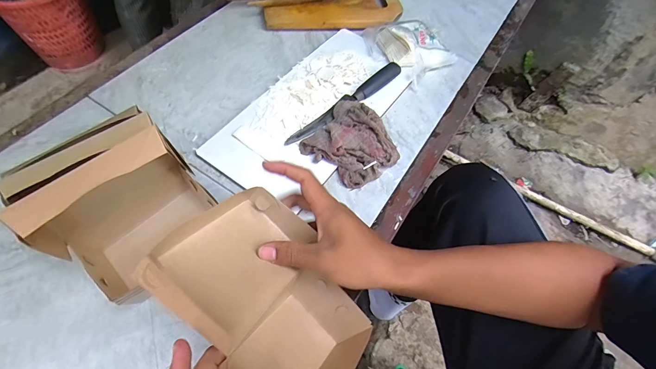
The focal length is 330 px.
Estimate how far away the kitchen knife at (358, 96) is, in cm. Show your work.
Edge pixels: (285, 145), (397, 63)
True size across the view ≈ 23.1 cm
Size in pixels = √((397 − 285)² + (145 − 63)²) = 139 px
Distance from the camera = focal length × true size / size in pixels = 330 × 23.1 / 139 = 54.8 cm
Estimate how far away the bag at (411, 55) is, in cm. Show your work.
Edge pixels: (365, 30), (415, 87)
True size across the view ≈ 14.5 cm
Size in pixels = √((415 − 365)² + (87 − 30)²) = 76 px
Distance from the camera = focal length × true size / size in pixels = 330 × 14.5 / 76 = 63.0 cm
